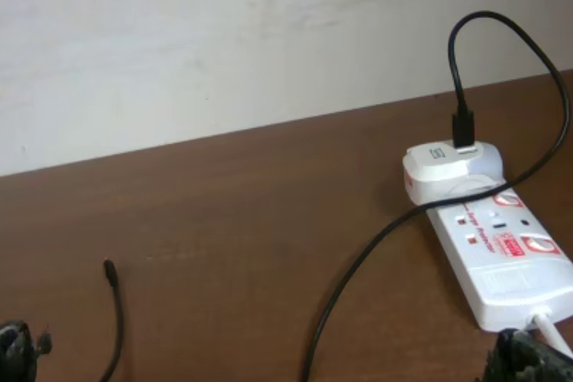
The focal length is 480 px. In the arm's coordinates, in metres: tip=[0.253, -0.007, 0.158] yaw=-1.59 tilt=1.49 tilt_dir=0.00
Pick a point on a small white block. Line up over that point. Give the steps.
Small white block: pixel (445, 168)
Where the gripper would land: below the picture
Error right in the picture: about 0.110 m
Error up in the picture: about 0.246 m
Picture right, in the arm's axes = (cos(yaw), sin(yaw)) = (cos(-1.59), sin(-1.59)) = (-0.019, -1.000)
Picture up, in the arm's axes = (-sin(yaw), cos(yaw)) = (1.000, -0.019)
Move = error right * picture right + error up * picture up = 0.110 * (-0.019, -1.000) + 0.246 * (1.000, -0.019) = (0.244, -0.115) m
Target = tip + move = (0.253, -0.007) + (0.244, -0.115) = (0.497, -0.122) m
Length of the move = sqrt(0.244^2 + (-0.115)^2) = 0.270 m
Already lined up (within 0.02 m)? 0.270 >= 0.02, so no
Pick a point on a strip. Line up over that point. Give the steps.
Strip: pixel (506, 263)
Where the gripper would land: below the picture
Error right in the picture: about 0.123 m
Error up in the picture: about 0.169 m
Picture right, in the arm's axes = (cos(yaw), sin(yaw)) = (cos(-1.59), sin(-1.59)) = (-0.019, -1.000)
Picture up, in the arm's axes = (-sin(yaw), cos(yaw)) = (1.000, -0.019)
Move = error right * picture right + error up * picture up = 0.123 * (-0.019, -1.000) + 0.169 * (1.000, -0.019) = (0.167, -0.126) m
Target = tip + move = (0.253, -0.007) + (0.167, -0.126) = (0.420, -0.133) m
Length of the move = sqrt(0.167^2 + (-0.126)^2) = 0.209 m
Already lined up (within 0.02 m)? 0.209 >= 0.02, so no
